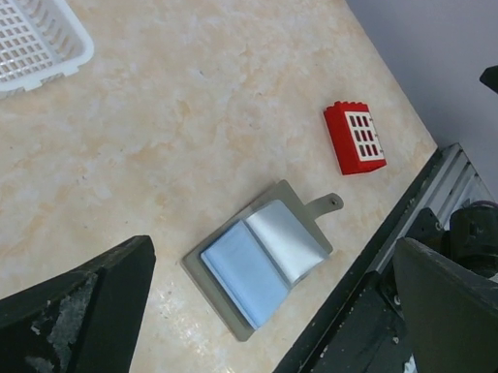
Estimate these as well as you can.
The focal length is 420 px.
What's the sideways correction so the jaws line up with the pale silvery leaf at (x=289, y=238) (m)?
0.020 m right

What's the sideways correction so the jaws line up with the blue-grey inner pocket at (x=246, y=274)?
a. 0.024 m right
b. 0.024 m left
b.

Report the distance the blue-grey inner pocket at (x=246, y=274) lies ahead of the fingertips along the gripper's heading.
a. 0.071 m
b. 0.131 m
b.

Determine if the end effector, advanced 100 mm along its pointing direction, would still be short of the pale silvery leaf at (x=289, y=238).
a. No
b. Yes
b.

